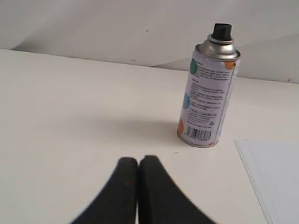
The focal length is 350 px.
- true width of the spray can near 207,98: 58 mm
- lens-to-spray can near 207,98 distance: 449 mm
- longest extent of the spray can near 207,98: 169 mm
